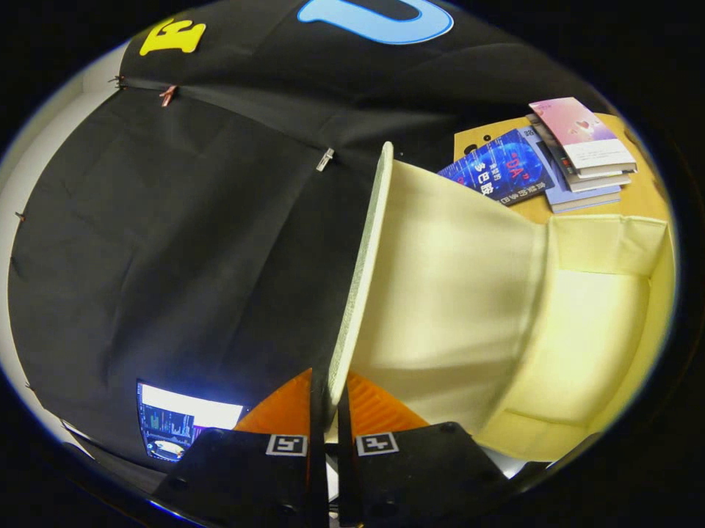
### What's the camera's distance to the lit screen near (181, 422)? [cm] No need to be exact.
42 centimetres

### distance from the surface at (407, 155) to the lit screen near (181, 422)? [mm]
1320 millimetres

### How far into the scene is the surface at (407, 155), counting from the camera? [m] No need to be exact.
0.83 metres

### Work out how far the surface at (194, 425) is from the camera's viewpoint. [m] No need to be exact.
0.45 metres

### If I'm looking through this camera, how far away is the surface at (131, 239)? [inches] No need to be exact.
20 inches

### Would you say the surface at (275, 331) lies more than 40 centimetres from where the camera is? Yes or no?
yes

